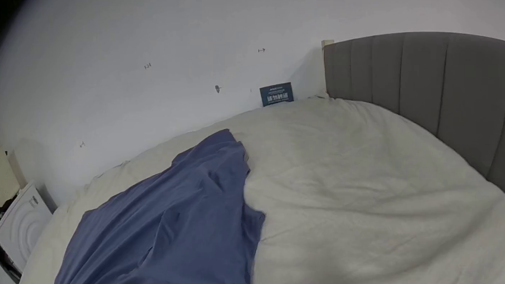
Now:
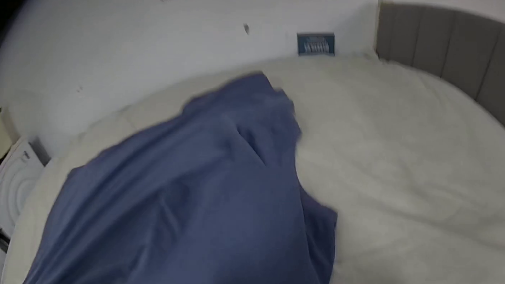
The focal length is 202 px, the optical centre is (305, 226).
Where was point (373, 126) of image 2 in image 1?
[301, 156]
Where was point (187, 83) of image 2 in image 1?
[174, 141]
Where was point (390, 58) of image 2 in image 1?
[336, 96]
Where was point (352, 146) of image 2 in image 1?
[282, 173]
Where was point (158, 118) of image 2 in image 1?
[155, 170]
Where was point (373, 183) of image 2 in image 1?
[291, 193]
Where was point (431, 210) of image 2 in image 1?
[331, 202]
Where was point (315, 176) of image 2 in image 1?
[254, 196]
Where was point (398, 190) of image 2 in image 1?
[308, 194]
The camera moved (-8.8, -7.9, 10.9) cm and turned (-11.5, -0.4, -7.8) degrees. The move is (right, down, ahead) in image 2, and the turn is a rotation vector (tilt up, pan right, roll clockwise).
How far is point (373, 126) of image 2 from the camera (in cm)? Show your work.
Match in image 1: (301, 156)
Lens distortion: too large to triangulate
Estimated depth ~ 28.6 cm
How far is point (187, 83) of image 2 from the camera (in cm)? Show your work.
Match in image 1: (174, 141)
Lens distortion: too large to triangulate
Estimated depth ~ 55.1 cm
